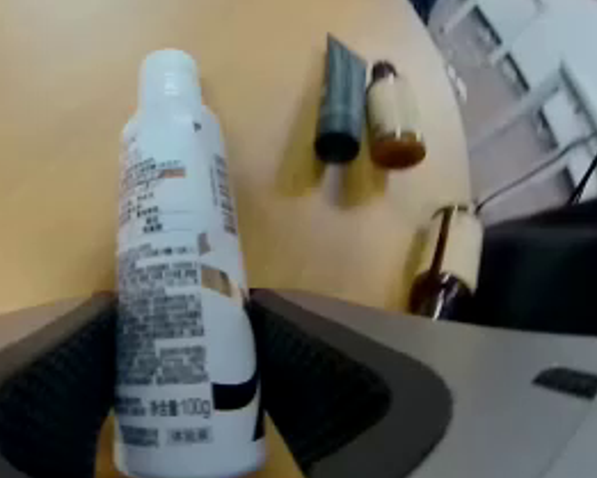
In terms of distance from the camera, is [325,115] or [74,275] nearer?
[74,275]

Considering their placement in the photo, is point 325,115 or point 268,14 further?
point 268,14

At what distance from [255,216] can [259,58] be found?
109 millimetres

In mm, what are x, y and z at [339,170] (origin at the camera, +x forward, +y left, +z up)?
(214, -25, 40)

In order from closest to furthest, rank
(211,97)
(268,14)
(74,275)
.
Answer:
(74,275), (211,97), (268,14)

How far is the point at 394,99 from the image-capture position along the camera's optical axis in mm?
223

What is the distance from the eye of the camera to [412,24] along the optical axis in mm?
370

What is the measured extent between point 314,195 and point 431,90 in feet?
0.682

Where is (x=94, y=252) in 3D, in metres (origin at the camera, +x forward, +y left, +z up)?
(0.122, 0.077, -0.010)

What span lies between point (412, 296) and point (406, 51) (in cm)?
24.8

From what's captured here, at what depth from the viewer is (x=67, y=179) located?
119mm

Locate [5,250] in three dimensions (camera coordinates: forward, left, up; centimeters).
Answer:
(10.1, 10.4, -1.2)

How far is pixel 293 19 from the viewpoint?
0.239m

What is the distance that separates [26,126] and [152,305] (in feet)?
0.321

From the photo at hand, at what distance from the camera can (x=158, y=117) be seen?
103 millimetres

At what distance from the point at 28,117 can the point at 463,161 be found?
1.071 ft

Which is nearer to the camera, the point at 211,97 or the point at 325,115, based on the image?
the point at 211,97

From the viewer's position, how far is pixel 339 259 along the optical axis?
7.68 inches

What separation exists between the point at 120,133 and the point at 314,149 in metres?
0.107

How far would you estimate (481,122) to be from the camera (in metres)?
2.476

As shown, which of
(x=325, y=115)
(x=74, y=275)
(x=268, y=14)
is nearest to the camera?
(x=74, y=275)

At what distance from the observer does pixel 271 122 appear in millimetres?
193

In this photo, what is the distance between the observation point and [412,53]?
33.3 cm
